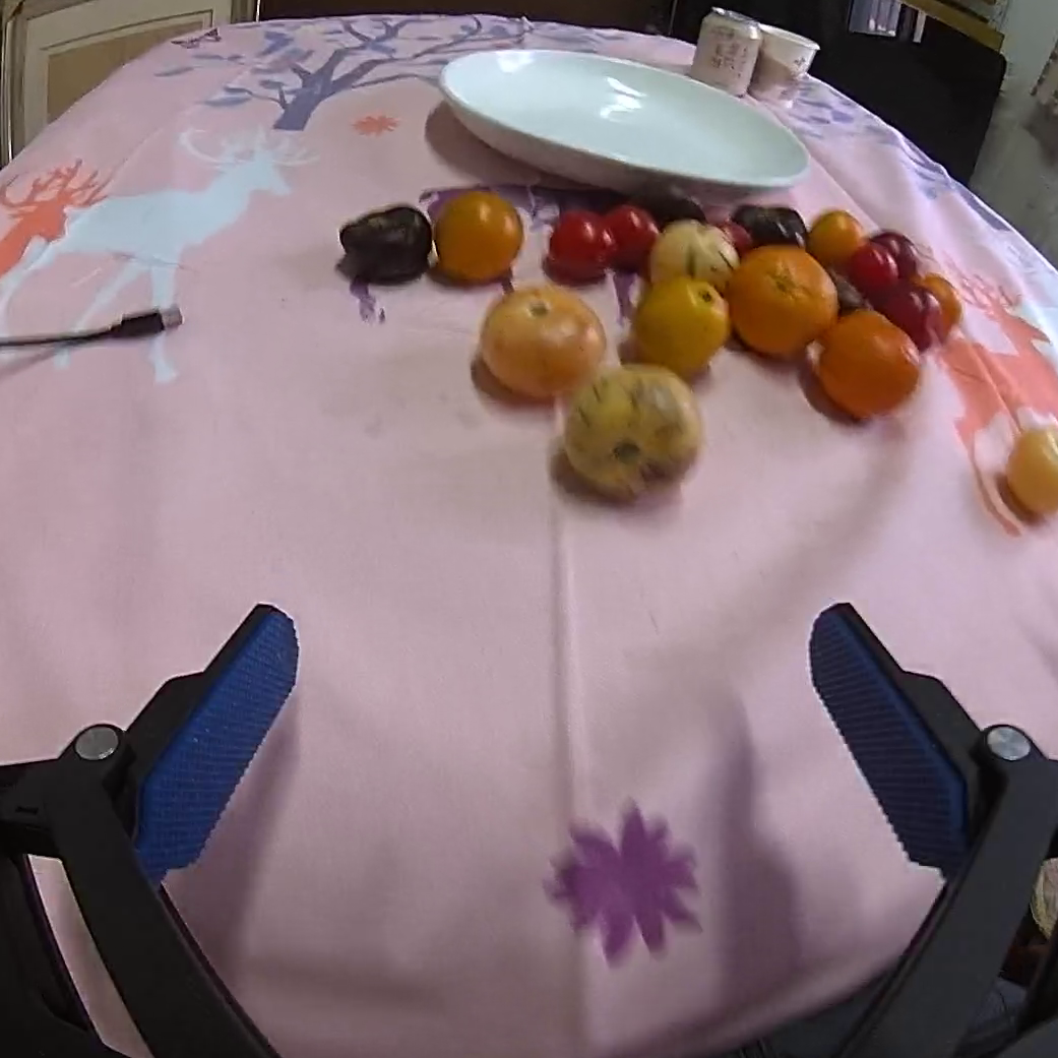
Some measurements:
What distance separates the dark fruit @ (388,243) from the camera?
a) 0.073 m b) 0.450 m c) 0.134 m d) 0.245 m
d) 0.245 m
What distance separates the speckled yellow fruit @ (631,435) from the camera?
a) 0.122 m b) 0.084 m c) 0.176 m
c) 0.176 m
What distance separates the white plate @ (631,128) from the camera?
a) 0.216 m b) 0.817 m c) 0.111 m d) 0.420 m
d) 0.420 m
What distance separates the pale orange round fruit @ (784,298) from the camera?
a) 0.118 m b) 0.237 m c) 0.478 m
b) 0.237 m
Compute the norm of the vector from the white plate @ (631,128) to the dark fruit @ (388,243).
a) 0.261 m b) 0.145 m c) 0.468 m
a) 0.261 m
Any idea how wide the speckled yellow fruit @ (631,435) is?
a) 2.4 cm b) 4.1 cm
b) 4.1 cm
